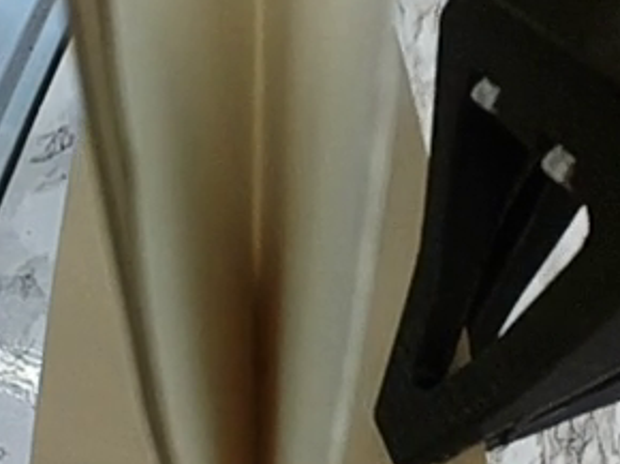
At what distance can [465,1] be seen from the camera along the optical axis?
4.30 inches

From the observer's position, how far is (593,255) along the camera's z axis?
8.7cm

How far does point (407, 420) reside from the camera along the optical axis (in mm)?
124

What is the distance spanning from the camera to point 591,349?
90mm

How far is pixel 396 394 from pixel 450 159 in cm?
4.2

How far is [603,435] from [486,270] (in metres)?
0.28

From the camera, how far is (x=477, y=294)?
0.13 meters

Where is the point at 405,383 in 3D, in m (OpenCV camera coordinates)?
(0.017, 0.026, 0.126)

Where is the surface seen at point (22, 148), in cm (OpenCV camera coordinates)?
(-12.9, -3.8, 31.3)

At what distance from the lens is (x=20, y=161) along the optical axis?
30.9cm

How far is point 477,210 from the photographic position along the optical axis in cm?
12.1

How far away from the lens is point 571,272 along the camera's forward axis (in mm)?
91

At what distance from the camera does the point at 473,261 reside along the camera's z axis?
4.86 inches

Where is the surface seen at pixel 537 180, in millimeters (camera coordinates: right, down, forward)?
(40, -9, 124)
